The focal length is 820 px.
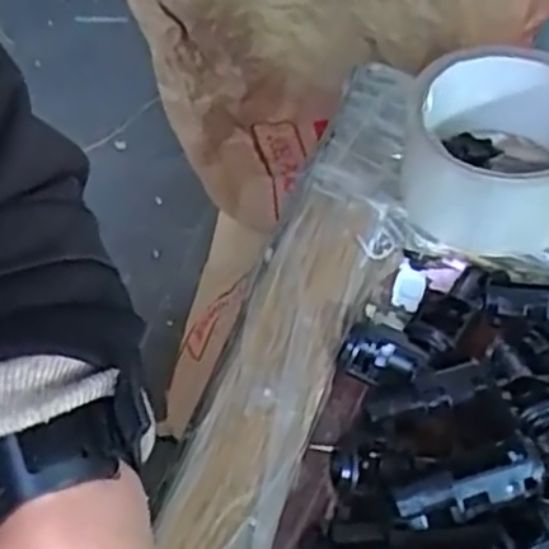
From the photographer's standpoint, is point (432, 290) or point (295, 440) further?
point (432, 290)

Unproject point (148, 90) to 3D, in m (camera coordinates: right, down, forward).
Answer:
(-0.279, -0.404, 1.816)

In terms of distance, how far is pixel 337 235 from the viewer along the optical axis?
39.1cm

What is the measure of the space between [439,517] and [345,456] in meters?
0.043

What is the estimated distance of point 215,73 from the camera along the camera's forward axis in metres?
0.763

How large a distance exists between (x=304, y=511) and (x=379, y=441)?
0.042m

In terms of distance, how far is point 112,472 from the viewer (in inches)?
9.65

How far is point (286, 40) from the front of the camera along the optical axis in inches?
28.31

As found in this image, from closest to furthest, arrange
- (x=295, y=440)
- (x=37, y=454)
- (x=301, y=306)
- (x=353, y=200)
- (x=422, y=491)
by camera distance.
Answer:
(x=37, y=454) → (x=422, y=491) → (x=295, y=440) → (x=301, y=306) → (x=353, y=200)

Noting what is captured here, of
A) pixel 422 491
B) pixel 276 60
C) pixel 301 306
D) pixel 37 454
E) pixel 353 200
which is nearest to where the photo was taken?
pixel 37 454

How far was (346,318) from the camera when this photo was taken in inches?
14.41

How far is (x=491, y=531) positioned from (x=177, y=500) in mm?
116

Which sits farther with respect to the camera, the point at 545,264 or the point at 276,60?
the point at 276,60

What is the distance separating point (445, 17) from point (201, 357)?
1.807 ft

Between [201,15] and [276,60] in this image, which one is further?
[276,60]

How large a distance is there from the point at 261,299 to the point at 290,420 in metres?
0.061

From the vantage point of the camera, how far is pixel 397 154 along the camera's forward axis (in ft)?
1.386

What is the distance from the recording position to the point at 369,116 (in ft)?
1.415

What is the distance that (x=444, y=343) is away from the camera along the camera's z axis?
35.1 cm

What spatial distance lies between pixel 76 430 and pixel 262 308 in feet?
0.453

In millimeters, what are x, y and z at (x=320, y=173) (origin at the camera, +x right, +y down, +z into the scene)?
(23, -49, 405)

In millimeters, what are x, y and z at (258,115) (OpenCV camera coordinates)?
(-17, -162, 840)

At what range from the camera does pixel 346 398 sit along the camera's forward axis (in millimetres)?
357
